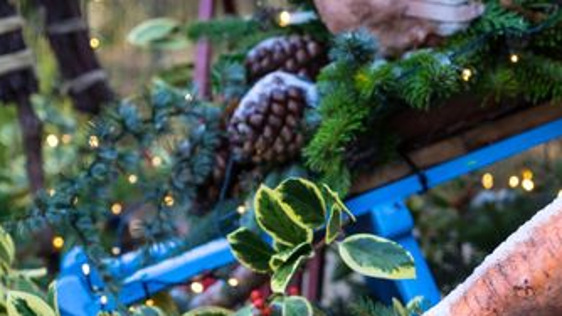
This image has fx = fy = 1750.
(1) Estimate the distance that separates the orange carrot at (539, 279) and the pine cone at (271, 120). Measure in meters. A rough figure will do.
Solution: about 0.4 m
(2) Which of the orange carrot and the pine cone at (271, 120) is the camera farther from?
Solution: the pine cone
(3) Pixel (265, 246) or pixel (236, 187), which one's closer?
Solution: pixel (265, 246)
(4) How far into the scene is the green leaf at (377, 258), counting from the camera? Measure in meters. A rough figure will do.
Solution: about 1.1 m
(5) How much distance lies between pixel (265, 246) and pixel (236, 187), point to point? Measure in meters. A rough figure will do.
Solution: about 0.2 m
